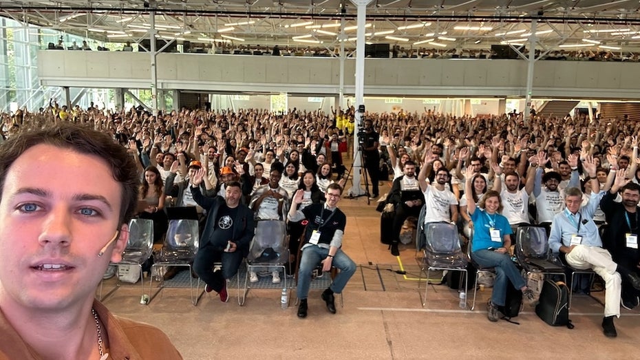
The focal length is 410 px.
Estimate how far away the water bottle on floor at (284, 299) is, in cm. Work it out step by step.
Edges: (285, 287), (284, 309)
Real span ≈ 22.6 cm
Apparent span = √((285 - 284)² + (309 - 287)²) = 22 px
Depth = focal length · real span / apparent span = 410 · 22.6 / 22 = 421.2 cm
